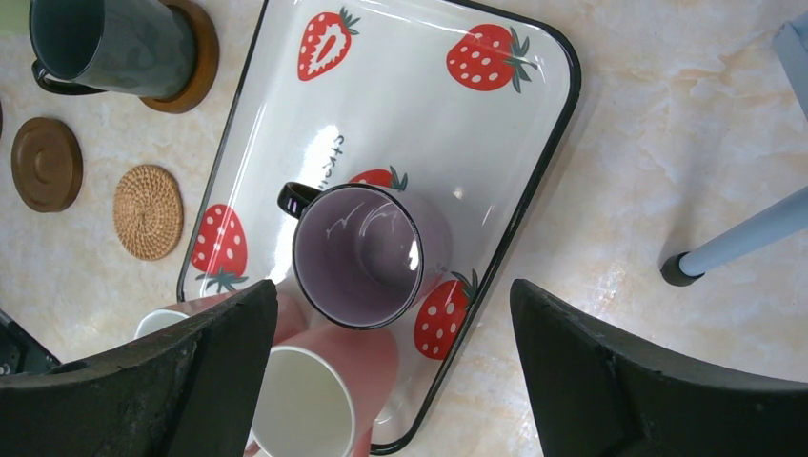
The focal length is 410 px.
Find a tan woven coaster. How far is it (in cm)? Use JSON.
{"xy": [147, 209], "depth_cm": 42.2}
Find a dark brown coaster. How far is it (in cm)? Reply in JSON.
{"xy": [46, 152], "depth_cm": 46.7}
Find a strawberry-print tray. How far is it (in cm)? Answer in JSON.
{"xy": [408, 95], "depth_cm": 32.1}
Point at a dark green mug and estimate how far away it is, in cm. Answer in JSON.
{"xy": [113, 45], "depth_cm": 31.0}
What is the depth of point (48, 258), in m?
0.494
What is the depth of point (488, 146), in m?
0.302
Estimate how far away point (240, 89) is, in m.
0.359
